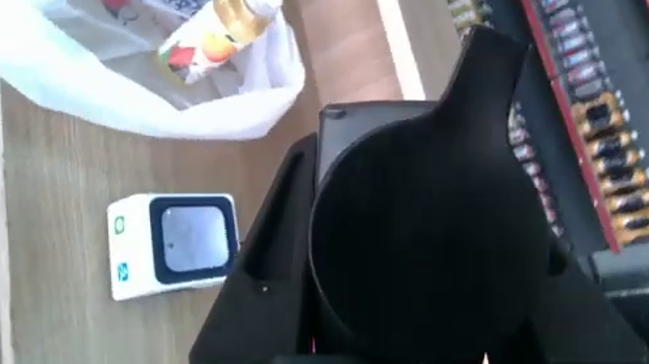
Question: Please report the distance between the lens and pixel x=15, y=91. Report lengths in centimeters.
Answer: 39.4

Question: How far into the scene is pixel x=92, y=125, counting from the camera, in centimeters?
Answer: 42.8

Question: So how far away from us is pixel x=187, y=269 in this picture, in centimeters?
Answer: 43.7

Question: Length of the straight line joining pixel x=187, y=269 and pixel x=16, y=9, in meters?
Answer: 0.274

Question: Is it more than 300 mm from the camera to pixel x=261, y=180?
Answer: yes

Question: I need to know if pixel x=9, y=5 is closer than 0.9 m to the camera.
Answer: yes

